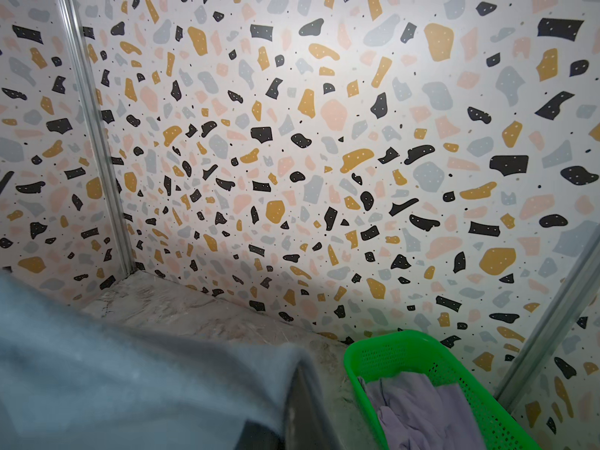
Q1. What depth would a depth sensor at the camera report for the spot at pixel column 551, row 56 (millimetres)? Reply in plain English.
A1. In camera coordinates, the spot at pixel column 551, row 56 has a depth of 423 mm.

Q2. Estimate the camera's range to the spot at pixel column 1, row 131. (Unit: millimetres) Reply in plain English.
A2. The depth of the spot at pixel column 1, row 131 is 535 mm.

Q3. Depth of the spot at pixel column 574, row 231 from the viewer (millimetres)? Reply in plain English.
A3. The spot at pixel column 574, row 231 has a depth from the camera of 497 mm.

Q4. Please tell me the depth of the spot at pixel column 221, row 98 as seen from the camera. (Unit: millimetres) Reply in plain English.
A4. The range from the camera to the spot at pixel column 221, row 98 is 595 mm.

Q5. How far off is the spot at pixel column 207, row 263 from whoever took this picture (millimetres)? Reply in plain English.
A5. The camera sees the spot at pixel column 207, row 263 at a depth of 811 mm.

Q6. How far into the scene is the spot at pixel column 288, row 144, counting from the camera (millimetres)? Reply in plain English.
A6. The camera's distance to the spot at pixel column 288, row 144 comes out to 591 mm.

